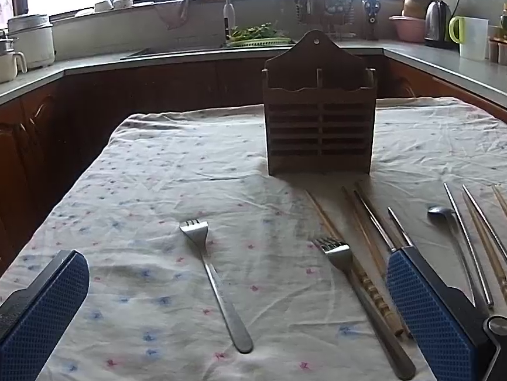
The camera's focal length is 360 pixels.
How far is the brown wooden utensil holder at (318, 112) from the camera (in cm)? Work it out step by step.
Real size ≈ 14.5 cm
Edge pixels: (263, 103), (375, 102)
Size in the image = √((375 - 263)² + (103 - 102)²) = 112 px
Depth = focal length · real size / size in the image = 360 · 14.5 / 112 = 46.6 cm
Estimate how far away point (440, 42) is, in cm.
143.0
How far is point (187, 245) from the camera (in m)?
0.347
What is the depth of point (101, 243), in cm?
35.2
